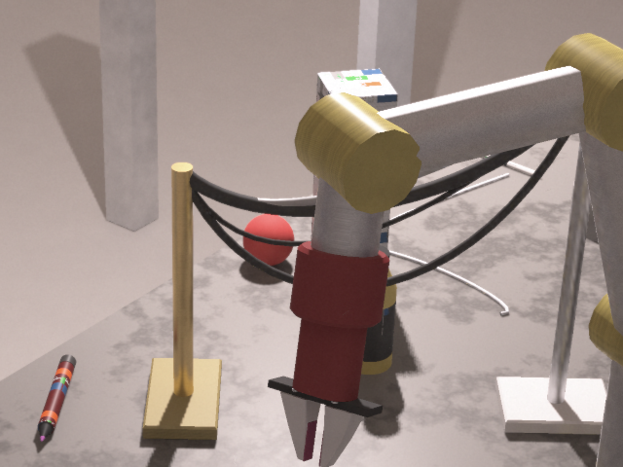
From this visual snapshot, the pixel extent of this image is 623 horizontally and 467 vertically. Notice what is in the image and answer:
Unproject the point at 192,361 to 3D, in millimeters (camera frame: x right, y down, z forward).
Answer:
(-112, 120, 1490)

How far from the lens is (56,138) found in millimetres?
4067

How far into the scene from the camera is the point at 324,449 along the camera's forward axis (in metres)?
1.142

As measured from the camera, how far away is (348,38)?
4727 mm

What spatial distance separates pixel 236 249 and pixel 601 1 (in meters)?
3.845

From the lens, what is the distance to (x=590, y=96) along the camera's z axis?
3.617ft

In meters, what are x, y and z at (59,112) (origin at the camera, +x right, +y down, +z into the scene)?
(-0.664, -0.320, 4.206)

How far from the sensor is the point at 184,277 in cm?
143.9

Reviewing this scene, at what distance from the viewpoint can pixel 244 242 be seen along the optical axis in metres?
1.733

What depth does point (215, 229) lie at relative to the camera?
55.96 inches

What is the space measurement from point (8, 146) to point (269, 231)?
7.940 feet

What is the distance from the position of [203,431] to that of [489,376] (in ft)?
0.986

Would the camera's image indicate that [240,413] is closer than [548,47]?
Yes

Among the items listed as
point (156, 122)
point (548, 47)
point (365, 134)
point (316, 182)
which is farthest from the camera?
point (548, 47)

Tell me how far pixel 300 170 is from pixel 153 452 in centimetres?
253.3

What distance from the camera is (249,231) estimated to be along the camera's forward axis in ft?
5.667

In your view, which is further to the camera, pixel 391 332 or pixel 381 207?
pixel 391 332
